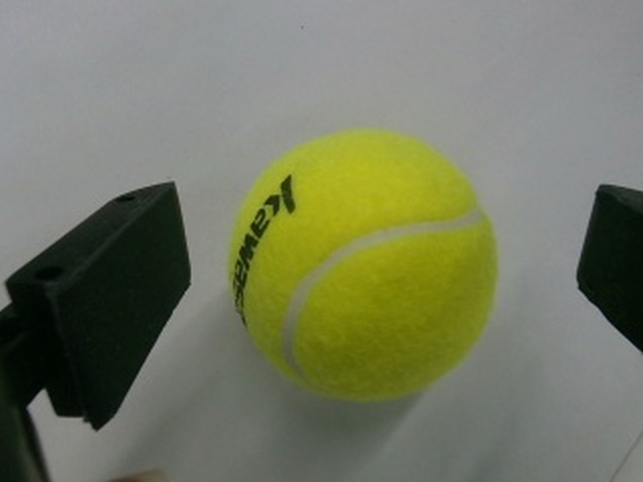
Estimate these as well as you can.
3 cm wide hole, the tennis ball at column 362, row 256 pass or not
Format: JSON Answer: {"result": false}
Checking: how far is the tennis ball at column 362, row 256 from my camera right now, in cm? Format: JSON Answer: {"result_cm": 8.1}
